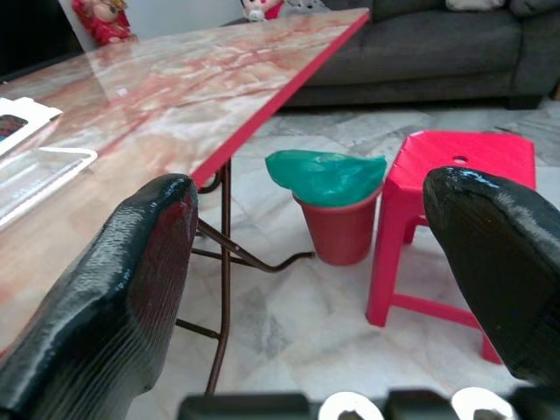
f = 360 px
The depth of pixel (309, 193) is 35.9 in.
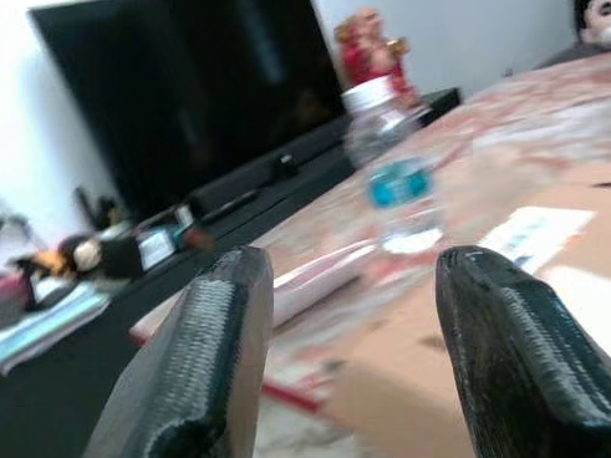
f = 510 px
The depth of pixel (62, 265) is 51.8 in.
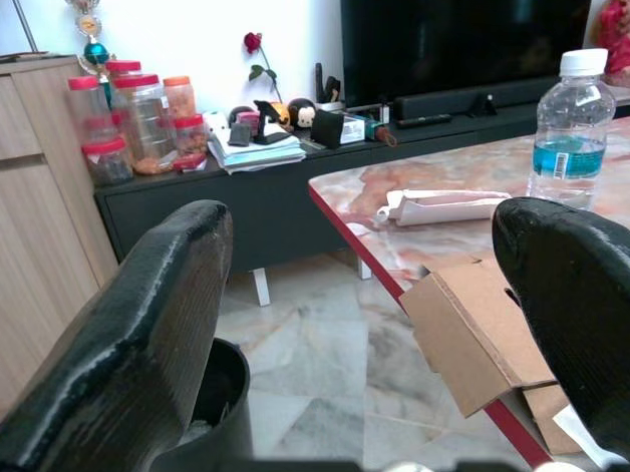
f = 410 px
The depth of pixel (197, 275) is 2.9 in.
